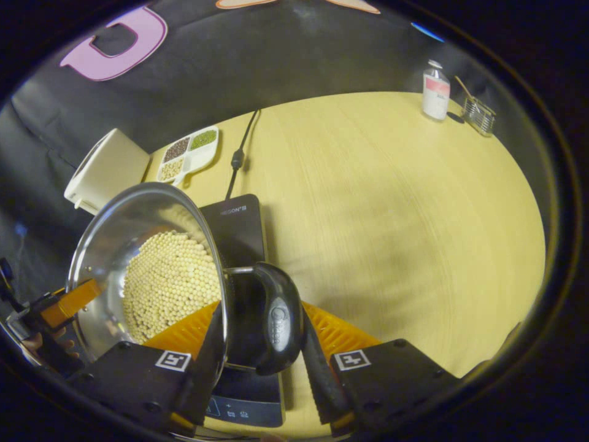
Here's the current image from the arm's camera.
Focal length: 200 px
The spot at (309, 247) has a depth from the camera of 23.9 cm.
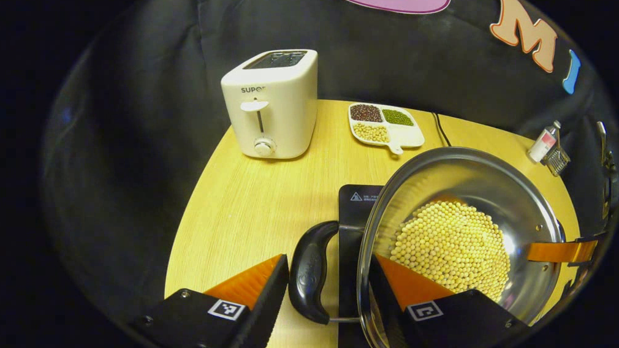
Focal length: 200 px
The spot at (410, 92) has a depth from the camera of 42.7 cm.
